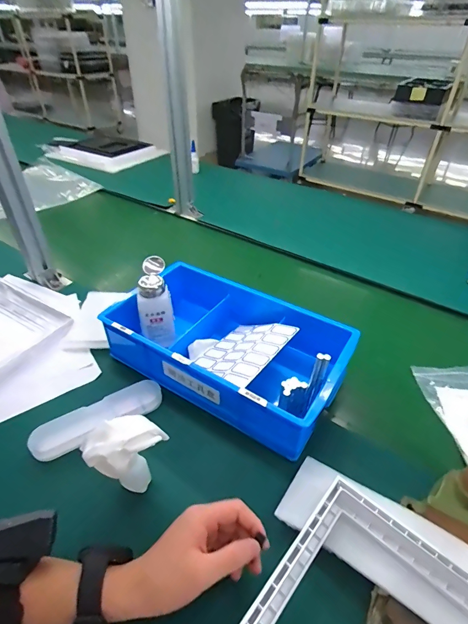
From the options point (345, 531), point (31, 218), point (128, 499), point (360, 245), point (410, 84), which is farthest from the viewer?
point (410, 84)

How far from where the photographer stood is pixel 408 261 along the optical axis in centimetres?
85.0

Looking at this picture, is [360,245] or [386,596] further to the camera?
[360,245]

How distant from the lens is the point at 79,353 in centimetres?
59.2

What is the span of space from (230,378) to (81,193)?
96.6 centimetres

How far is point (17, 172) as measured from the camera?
619mm

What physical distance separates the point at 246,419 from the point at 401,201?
2556 millimetres

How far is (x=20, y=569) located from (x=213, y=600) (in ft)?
0.607

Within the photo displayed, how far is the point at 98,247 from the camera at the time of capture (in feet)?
3.189

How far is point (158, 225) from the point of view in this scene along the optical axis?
1.054 metres

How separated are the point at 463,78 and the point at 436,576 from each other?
2746mm

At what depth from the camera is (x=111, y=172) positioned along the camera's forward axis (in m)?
1.377

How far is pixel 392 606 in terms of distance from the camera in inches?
12.89

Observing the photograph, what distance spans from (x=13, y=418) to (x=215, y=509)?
0.341m

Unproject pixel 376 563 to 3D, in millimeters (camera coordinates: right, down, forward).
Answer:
(138, 243, 345)

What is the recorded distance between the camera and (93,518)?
1.349ft

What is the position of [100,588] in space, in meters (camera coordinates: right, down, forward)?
(-0.114, 0.237, 0.305)

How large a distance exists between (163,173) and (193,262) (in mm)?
610

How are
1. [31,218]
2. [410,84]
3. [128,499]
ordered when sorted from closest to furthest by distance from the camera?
[128,499]
[31,218]
[410,84]

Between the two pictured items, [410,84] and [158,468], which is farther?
[410,84]

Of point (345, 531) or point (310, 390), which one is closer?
point (345, 531)

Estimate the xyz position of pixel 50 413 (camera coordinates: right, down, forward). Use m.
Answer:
(-0.275, 0.153, 0.533)

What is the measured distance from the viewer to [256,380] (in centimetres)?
47.1
